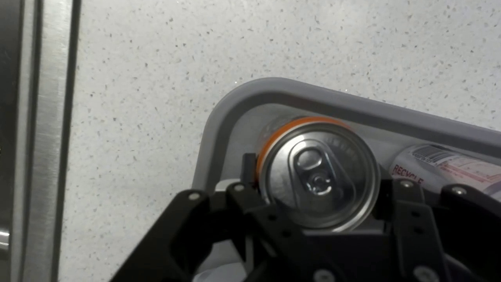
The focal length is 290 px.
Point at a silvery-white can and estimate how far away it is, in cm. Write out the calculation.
Pixel: (319, 176)
Edge pixels: (257, 167), (379, 178)
Apparent span = sqrt((379 - 257)^2 + (178 - 167)^2) = 122 px
Real span ≈ 5.8 cm
Distance = focal length * real span / apparent span = 290 * 5.8 / 122 = 13.8 cm
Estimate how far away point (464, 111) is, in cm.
23.4
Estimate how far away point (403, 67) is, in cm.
22.9
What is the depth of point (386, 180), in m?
0.13
